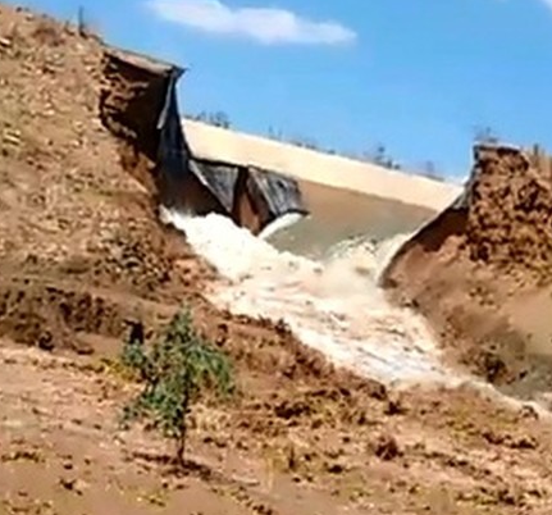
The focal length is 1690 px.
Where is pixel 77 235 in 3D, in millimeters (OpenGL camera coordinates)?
(-1894, 214, -16327)

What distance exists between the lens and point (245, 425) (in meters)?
12.0

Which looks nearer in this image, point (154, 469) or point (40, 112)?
point (154, 469)

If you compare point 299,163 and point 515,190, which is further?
point 299,163

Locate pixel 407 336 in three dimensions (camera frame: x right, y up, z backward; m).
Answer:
(1.50, -0.89, -19.18)

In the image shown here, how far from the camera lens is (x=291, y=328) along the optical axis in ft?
57.2

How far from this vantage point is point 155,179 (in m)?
19.9

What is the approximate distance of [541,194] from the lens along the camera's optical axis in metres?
20.8

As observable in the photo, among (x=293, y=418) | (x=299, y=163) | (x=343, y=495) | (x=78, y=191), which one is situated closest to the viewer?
(x=343, y=495)

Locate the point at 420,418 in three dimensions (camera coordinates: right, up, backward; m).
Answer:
(1.29, -1.43, -15.05)

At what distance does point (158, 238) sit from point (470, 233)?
15.4 feet

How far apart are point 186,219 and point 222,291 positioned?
2126 mm

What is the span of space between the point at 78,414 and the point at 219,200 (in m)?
11.6

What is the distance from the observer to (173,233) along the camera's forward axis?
1879 cm

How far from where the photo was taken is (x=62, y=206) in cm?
1657

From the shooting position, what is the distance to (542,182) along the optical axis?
21.0 meters

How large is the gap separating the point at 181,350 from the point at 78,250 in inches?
224

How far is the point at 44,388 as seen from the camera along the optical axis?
10.7m

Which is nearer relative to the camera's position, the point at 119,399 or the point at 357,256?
the point at 119,399

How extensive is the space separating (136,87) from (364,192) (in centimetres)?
623

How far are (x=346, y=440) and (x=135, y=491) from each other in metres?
4.46

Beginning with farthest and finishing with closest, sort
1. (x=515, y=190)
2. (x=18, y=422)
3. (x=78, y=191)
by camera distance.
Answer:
(x=515, y=190)
(x=78, y=191)
(x=18, y=422)

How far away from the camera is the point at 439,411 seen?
50.9 ft
